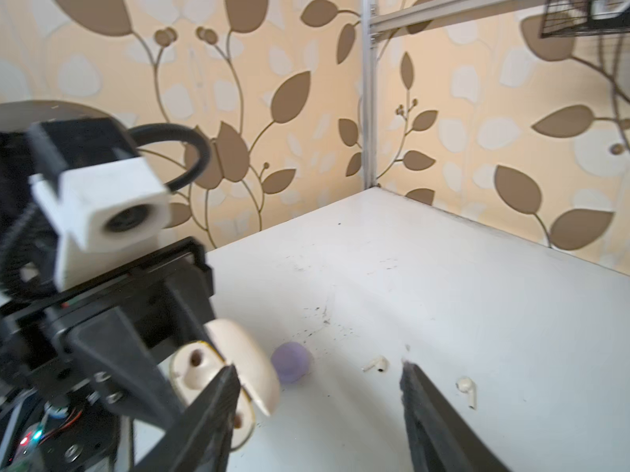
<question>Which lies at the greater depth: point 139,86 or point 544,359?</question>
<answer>point 139,86</answer>
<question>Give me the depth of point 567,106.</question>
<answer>44.7 centimeters</answer>
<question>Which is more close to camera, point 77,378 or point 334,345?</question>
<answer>point 77,378</answer>
